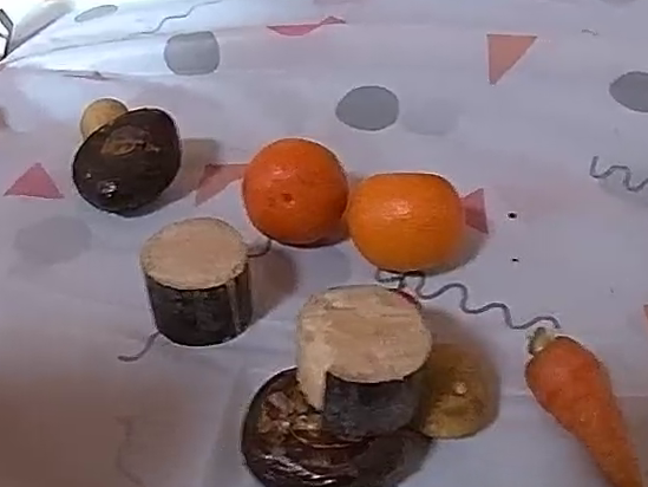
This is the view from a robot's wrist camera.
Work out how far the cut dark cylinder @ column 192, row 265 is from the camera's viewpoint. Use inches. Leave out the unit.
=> 9.0
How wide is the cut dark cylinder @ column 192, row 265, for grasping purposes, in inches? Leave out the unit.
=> 1.3
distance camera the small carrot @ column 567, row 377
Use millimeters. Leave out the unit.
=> 206
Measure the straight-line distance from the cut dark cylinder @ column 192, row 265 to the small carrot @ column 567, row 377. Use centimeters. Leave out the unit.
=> 12.1
